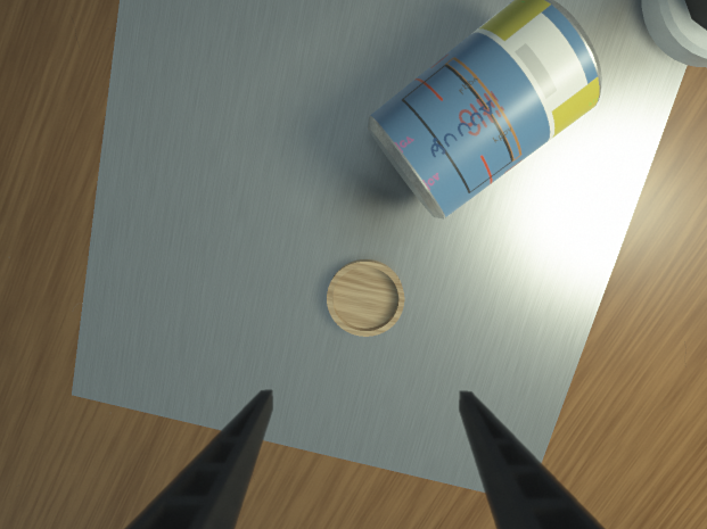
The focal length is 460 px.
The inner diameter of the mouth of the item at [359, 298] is 1.8 in.
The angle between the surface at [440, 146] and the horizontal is 0°.
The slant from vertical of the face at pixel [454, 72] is 47°.
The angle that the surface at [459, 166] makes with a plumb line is 67°.
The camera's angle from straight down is 12°.
